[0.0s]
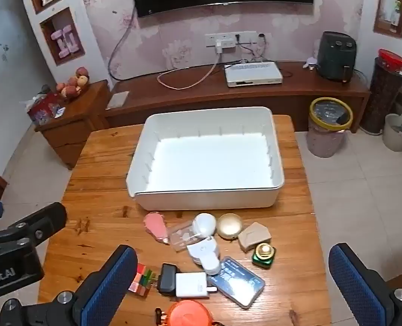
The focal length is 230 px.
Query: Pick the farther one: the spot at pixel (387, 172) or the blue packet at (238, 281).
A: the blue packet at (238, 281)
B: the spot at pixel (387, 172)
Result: B
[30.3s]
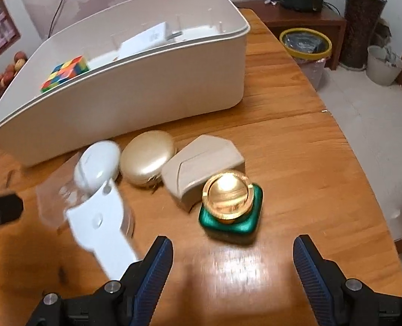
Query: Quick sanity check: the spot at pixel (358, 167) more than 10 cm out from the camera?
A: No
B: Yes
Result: B
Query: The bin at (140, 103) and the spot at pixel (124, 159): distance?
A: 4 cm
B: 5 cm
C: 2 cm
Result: B
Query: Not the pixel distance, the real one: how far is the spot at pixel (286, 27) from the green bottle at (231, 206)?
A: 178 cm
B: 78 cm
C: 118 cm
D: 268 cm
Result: C
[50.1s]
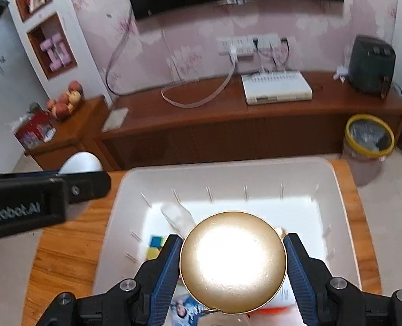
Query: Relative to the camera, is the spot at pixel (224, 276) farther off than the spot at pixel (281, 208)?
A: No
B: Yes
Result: A
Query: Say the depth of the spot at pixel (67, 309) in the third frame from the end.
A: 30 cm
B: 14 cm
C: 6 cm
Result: C
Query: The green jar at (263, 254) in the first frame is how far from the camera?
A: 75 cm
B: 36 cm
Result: B
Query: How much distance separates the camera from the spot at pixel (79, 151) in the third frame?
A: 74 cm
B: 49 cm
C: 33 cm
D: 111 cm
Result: D
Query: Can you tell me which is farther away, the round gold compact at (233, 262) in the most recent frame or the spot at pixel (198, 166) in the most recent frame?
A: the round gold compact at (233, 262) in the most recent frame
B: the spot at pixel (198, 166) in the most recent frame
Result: B
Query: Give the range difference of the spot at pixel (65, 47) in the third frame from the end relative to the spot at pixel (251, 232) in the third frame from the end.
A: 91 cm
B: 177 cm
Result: A
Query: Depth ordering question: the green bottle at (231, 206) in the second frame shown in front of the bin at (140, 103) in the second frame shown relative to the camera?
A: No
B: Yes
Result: B
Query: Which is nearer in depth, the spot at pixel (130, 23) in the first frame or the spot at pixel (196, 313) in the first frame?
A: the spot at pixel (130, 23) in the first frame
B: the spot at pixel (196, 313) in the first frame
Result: B
